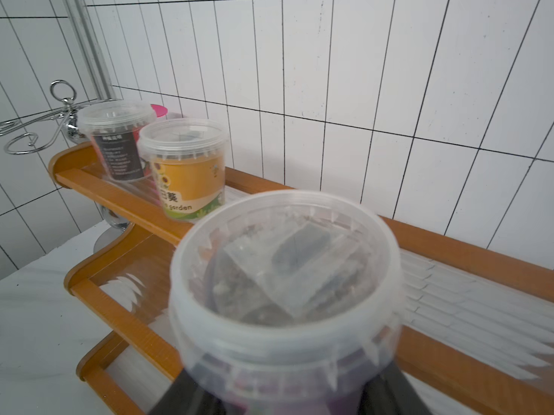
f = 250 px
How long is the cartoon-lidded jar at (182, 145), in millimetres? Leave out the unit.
83

